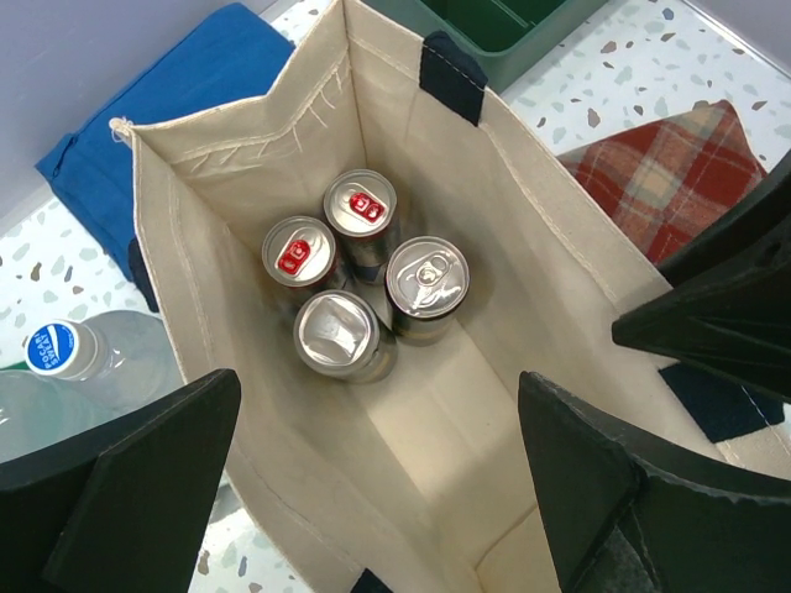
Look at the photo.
- Is pulling the bottle seen at [116, 358] to the left in the photo a way to move it away from the silver can seen at [344, 342]?
- yes
- Sweeping the bottle seen at [116, 358] closer to the silver can seen at [344, 342]: fingers go on which side of the bottle seen at [116, 358], left or right, in the camera view?
- left
